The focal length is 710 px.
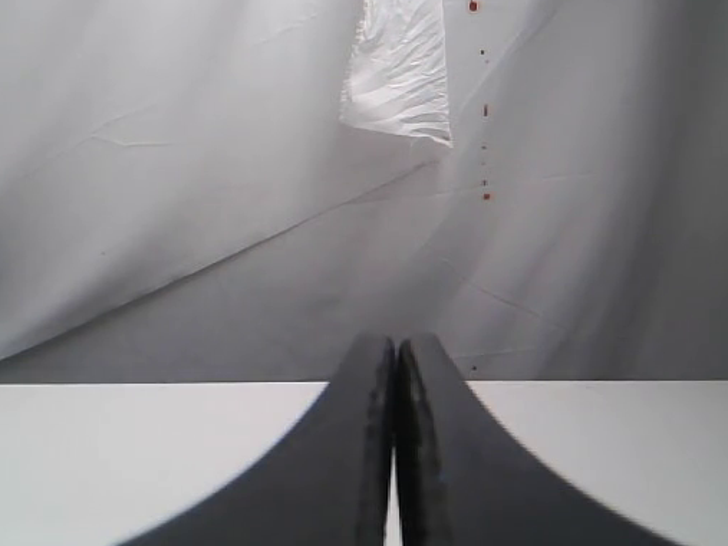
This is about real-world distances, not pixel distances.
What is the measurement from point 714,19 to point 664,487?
65.2 centimetres

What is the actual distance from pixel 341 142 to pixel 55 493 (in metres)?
0.550

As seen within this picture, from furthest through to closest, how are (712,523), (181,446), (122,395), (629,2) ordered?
1. (629,2)
2. (122,395)
3. (181,446)
4. (712,523)

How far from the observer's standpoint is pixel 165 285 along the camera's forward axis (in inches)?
38.91

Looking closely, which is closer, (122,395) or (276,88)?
(122,395)

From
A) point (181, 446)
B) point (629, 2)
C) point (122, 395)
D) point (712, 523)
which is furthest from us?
point (629, 2)

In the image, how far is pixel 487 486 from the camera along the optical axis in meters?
0.072

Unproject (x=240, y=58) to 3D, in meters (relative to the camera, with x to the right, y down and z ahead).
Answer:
(-0.160, -0.278, 0.906)

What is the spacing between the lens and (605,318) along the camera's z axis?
101.4cm

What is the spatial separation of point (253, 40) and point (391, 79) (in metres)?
0.189

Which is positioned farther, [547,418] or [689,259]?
[689,259]

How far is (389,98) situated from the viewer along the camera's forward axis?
2.845ft

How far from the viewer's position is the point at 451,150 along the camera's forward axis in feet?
3.124

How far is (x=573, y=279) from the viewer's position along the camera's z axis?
3.280 ft

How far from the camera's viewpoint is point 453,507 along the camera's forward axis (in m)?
0.067

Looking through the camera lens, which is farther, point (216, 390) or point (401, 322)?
point (401, 322)

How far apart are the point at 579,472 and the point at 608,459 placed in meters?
0.034

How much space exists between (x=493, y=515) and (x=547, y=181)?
944 mm

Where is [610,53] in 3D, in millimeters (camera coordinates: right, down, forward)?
(329, -291, 919)

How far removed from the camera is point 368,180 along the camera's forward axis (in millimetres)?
959

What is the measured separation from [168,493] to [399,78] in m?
0.547

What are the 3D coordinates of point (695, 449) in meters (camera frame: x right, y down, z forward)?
(0.276, 0.146, 0.597)

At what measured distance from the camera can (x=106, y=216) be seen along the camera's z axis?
0.957 meters
